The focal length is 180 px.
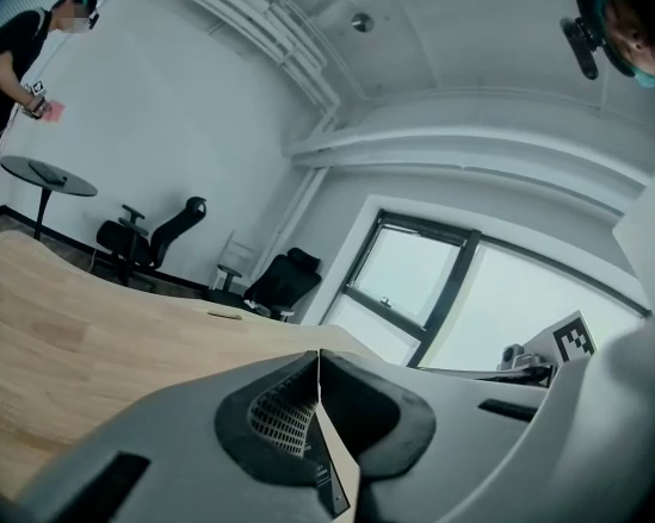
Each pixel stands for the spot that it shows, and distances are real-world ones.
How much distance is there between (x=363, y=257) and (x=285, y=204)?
50.00 inches

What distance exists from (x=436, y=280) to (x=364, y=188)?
3.591 feet

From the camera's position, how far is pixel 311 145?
167.9cm

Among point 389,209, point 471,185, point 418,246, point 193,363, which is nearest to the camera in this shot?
point 193,363

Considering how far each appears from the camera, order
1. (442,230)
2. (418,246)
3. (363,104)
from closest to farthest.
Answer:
1. (442,230)
2. (418,246)
3. (363,104)

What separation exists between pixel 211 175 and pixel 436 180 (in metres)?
2.149

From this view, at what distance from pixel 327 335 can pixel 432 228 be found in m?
1.313

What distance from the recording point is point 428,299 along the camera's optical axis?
1378 mm

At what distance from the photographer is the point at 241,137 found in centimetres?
165.8

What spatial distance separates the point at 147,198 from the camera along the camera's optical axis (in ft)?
3.944

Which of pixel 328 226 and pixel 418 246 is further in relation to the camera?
pixel 328 226

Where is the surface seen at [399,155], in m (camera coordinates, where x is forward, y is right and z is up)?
(1.243, 0.561, 0.815)

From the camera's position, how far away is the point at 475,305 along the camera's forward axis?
45.43 inches

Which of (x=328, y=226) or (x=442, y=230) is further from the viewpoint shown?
(x=328, y=226)

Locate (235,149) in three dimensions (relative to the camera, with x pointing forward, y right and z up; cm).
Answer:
(166.7, -99.9, 125.8)

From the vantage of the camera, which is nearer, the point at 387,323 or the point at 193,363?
the point at 193,363

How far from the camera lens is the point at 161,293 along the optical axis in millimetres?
1336

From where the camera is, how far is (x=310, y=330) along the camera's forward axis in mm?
763

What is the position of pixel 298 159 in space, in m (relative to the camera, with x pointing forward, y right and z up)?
(2.121, -0.351, 1.325)

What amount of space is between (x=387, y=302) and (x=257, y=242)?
1.690 metres

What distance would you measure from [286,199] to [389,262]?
1536mm

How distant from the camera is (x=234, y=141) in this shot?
162.1cm

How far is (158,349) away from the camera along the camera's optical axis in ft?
0.768
